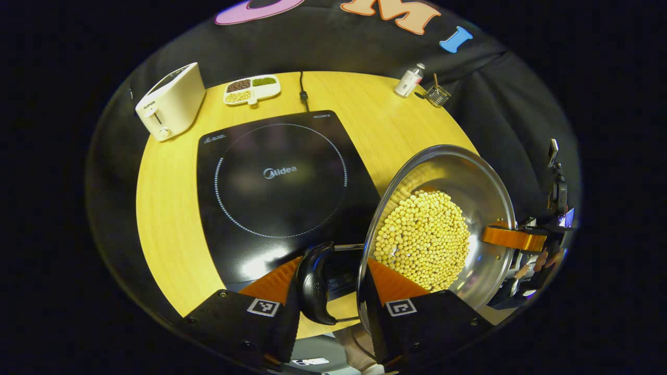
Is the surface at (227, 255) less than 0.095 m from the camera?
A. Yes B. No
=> B. No
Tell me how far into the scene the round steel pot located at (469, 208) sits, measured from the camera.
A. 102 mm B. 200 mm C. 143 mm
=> B. 200 mm
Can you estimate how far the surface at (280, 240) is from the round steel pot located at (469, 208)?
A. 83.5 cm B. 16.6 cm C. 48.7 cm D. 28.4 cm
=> D. 28.4 cm
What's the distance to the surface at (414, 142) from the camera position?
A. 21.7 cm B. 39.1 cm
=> B. 39.1 cm
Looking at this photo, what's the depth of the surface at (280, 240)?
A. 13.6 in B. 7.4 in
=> B. 7.4 in
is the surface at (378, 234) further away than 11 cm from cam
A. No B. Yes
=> B. Yes
